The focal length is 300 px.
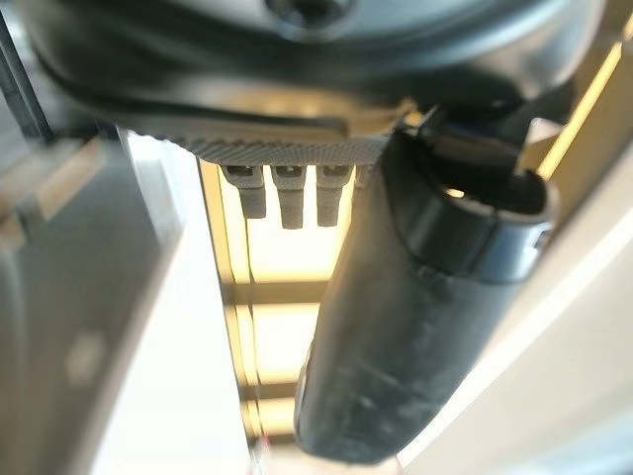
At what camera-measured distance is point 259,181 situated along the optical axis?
12.7 centimetres

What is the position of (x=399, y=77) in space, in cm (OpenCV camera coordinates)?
(1.0, -2.6, 4.5)

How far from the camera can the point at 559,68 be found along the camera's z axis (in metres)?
0.046

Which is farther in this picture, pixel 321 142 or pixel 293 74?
pixel 321 142

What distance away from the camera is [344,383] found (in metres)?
0.065

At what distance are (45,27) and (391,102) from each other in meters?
0.052

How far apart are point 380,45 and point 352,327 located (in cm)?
4.8

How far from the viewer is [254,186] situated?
12.9cm

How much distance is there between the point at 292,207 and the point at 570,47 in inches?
4.60

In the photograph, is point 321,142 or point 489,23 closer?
point 489,23

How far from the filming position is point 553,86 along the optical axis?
0.048m

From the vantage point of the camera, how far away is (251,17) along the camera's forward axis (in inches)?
1.55

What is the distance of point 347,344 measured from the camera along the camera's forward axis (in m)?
0.062

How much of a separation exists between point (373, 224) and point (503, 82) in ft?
0.096

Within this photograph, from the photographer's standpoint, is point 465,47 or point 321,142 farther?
point 321,142

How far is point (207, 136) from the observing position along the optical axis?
62 mm

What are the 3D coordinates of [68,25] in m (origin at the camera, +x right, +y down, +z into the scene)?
(-0.037, -0.031, 0.041)

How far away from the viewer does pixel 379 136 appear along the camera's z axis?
0.224 ft

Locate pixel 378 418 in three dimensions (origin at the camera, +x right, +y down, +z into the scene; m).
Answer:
(0.011, 0.037, 0.067)
